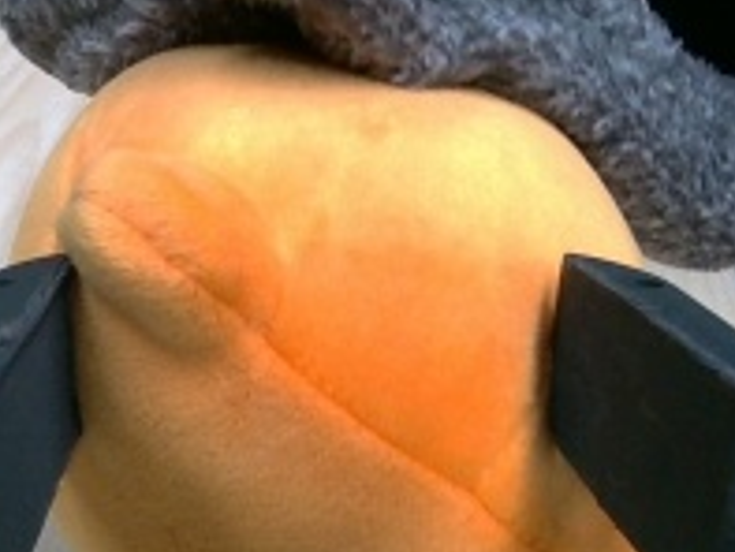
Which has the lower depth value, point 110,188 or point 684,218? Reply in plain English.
Of point 110,188 and point 684,218, the camera is closer to point 110,188.

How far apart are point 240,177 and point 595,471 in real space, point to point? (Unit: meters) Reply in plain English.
Straight-line distance, point 240,177 to point 595,471: 0.051 m.

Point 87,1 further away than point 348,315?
Yes.

